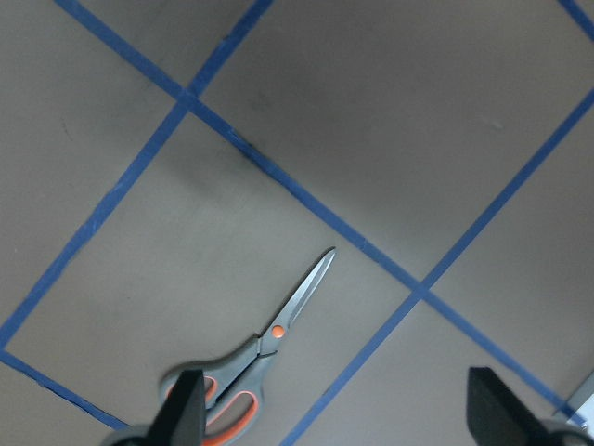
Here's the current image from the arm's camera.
How far do I need to slide sideways to line up with the blade near (288, 315), in inches? Just the number. Count right as positive.
-0.9

How far does the TCP still need to travel forward to reach the level of the blade near (288, 315), in inches? Just the number.
7.4

Sideways move to line up with the scissors, please. (in inches) Just the number. Positive means right.
-2.5

Quick check: fingertips to the scissors, along the approach axis, how far, in inches? Just the number.
7.2

